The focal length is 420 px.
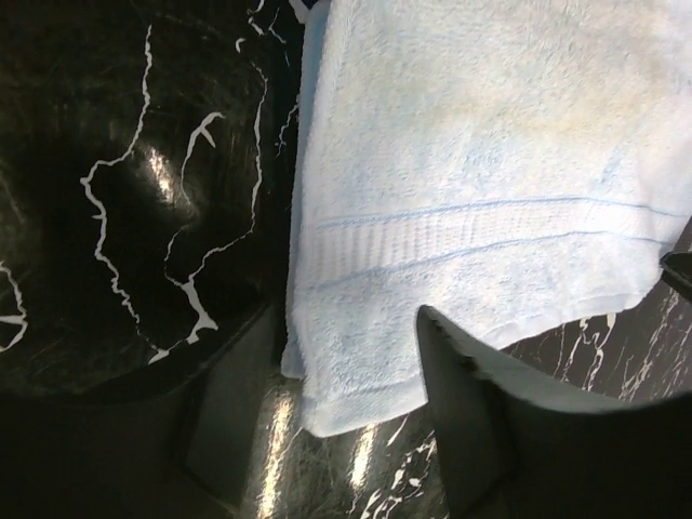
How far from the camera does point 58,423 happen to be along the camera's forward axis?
0.045 m

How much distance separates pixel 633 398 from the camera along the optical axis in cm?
46.7

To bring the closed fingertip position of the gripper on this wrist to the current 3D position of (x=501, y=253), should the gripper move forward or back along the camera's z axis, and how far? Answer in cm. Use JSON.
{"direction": "forward", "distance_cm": 5.7}

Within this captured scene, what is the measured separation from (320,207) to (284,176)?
0.015 meters

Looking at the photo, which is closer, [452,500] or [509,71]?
[452,500]

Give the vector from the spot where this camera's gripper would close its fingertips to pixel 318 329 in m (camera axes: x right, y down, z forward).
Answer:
(-0.009, 0.005, 0.008)

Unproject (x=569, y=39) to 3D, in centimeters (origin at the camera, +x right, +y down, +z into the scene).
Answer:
(9.2, -9.3, 17.3)

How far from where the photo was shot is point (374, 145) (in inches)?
5.63

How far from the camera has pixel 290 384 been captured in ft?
0.566

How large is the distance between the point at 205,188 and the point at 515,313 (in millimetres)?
174

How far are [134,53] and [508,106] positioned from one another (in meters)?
0.134

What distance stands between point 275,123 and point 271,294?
0.059 meters

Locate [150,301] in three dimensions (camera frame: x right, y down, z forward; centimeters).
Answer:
(-6.0, 1.1, 12.8)

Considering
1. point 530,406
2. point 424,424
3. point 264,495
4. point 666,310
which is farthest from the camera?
point 666,310

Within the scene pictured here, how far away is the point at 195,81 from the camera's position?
0.113 meters

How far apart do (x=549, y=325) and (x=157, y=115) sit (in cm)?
23.7

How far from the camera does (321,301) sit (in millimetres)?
155

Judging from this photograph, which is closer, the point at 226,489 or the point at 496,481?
the point at 496,481

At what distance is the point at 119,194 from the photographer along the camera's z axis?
11.3 cm

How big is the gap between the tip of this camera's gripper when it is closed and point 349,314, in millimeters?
14

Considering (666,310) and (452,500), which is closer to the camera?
(452,500)

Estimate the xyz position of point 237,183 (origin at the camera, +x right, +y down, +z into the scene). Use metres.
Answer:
(-0.034, -0.025, 0.129)

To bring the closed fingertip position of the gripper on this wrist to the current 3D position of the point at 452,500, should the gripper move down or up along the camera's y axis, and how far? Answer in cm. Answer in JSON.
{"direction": "down", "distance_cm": 3.5}

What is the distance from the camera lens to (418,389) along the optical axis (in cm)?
18.4

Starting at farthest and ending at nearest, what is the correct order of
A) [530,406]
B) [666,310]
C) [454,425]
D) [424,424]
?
[666,310] → [424,424] → [454,425] → [530,406]

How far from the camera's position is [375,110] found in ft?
0.455

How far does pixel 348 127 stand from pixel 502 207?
94 mm
